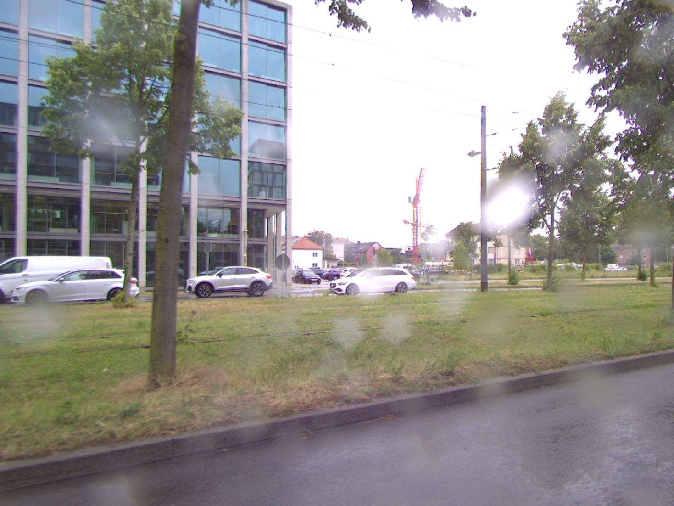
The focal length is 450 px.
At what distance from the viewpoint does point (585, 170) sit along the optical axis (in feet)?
80.7

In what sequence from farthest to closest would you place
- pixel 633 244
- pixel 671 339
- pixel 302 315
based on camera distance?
pixel 633 244, pixel 302 315, pixel 671 339

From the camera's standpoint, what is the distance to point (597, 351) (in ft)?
19.9

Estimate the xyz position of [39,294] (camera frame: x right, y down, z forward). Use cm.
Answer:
(-1129, 153, 1820)

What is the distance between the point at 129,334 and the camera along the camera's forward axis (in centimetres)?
853

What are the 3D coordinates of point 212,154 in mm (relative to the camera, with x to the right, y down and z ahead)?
(-4090, -3105, 15342)

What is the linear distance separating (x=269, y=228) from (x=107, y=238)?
52.7 feet

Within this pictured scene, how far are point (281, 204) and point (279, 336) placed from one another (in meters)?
34.1

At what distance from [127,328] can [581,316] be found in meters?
10.4

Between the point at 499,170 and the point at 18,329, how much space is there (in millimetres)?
21520

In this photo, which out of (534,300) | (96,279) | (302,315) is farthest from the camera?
(96,279)

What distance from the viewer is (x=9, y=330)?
9.22 m

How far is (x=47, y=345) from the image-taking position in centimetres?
764

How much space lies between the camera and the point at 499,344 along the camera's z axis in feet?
23.3

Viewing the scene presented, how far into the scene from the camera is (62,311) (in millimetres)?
13422

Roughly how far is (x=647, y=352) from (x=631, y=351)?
0.33 metres

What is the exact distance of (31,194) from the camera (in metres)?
36.0

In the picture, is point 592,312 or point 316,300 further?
point 316,300

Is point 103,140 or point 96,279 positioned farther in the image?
point 96,279

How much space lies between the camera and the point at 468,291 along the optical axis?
63.7 feet

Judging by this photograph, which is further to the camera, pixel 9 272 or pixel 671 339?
pixel 9 272

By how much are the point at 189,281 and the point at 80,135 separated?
11.7 metres

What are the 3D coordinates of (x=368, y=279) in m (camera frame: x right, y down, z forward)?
(1.68, 1.33, 23.40)
